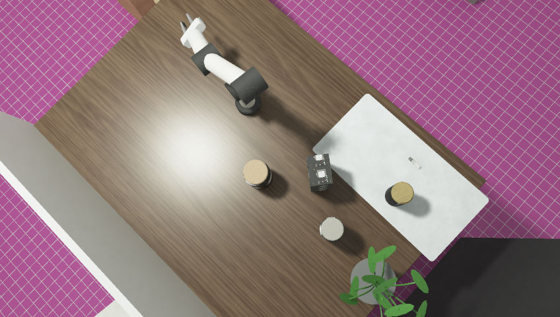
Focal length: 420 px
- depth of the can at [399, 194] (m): 1.24
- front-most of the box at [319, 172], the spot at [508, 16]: box at [319, 172]
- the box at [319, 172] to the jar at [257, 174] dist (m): 0.19
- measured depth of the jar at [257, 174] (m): 1.27
